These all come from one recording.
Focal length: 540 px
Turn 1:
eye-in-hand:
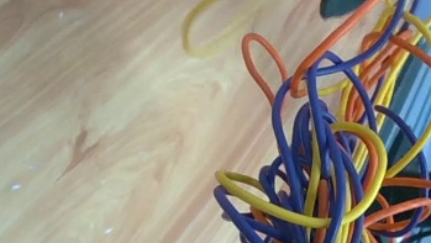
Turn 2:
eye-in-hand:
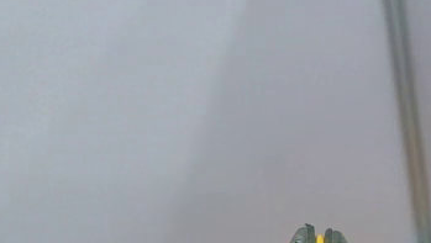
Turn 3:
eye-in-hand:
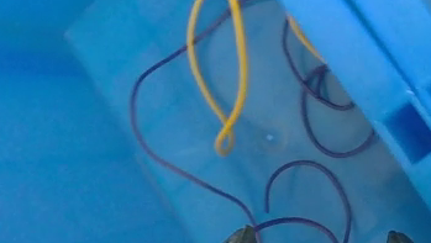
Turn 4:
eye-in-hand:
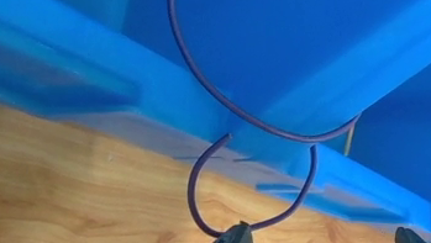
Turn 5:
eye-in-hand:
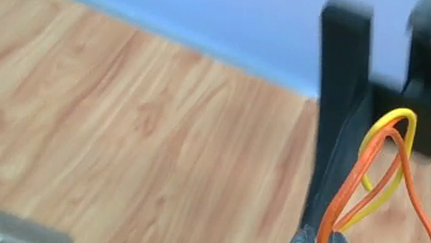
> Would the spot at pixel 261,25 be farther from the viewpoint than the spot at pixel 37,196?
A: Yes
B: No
A
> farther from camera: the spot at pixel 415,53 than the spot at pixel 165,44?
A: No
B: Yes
A
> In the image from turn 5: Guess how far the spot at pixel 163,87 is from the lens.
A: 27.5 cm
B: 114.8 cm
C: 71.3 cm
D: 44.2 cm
C
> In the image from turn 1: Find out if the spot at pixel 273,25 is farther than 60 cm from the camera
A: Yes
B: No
B
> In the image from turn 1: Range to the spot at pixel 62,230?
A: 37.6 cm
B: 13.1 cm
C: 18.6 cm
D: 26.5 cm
D
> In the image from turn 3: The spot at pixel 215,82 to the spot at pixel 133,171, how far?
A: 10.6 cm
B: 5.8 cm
B
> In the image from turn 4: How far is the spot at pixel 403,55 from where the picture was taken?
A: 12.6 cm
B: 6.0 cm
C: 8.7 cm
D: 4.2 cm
A
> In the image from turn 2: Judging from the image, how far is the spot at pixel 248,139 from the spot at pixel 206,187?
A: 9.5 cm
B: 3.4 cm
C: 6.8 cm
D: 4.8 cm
A
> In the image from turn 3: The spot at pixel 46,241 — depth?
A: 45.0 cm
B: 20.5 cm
B
